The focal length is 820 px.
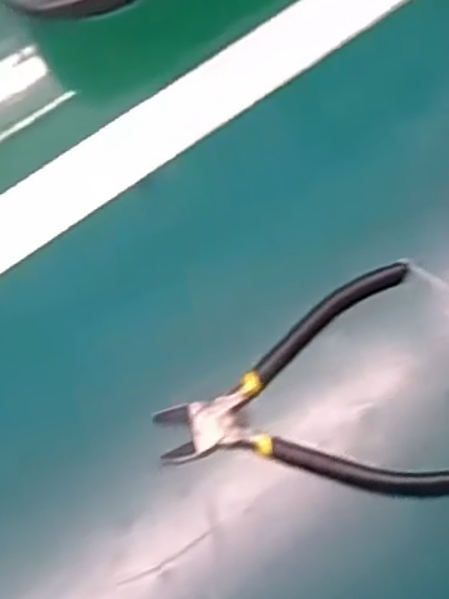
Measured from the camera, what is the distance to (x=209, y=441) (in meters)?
0.409

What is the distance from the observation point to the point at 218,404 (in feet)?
1.355

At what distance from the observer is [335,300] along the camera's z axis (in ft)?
1.418

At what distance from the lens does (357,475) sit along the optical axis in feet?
1.299

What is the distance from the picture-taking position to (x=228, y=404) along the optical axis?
1.348ft
